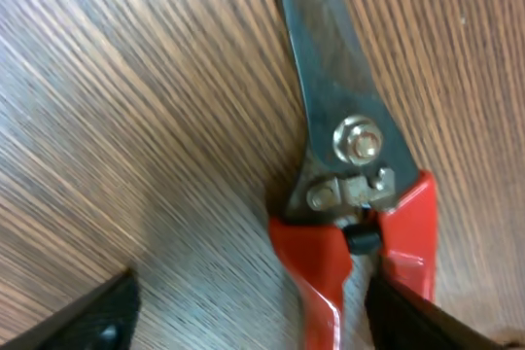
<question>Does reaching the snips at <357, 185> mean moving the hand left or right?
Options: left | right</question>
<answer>right</answer>
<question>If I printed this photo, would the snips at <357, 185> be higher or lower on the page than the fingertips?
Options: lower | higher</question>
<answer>higher</answer>
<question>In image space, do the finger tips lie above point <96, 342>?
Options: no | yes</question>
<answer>yes</answer>
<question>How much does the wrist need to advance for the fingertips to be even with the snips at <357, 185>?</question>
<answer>1.1 cm</answer>
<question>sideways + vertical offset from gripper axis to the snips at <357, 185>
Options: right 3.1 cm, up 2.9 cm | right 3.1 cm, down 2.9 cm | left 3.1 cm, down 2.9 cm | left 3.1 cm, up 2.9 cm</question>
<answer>right 3.1 cm, up 2.9 cm</answer>
